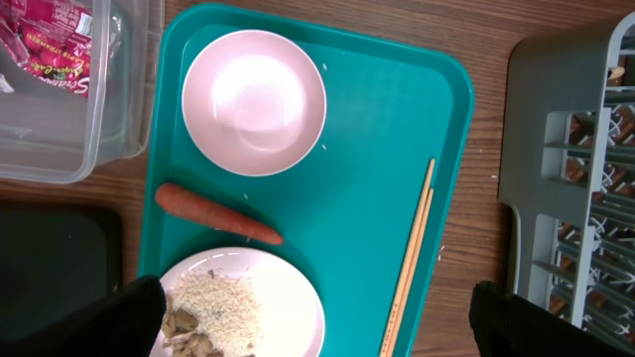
Relative move from jaws to the red snack wrapper near 45,25 in millimeters? Roughly is fine. -> 228 mm to the left, then 70 mm up, then 224 mm forward
What move in the plane perpendicular to the gripper's axis makes the tool tip face the pinkish bowl near 254,94 head-on in millimeters? Roughly is fine. -> 61 mm to the left, then 9 mm up
How far forward must the end effector still travel before its fingertips draw level with the orange carrot near 186,204 in millimeters? Roughly is fine. -> roughly 187 mm
How much does the wrist need to advance for the fingertips to be even with the teal tray near 338,203 in millimeters? Roughly is fine. -> roughly 225 mm
Tell me whether the jaws would still fall short of the pinkish bowl near 254,94 once pushed 140 mm along their axis. -> yes
Find the left/right offset of the orange carrot near 186,204 relative to the tips of the gripper. Measure in millimeters. Roughly is fine. -> 123 mm to the left
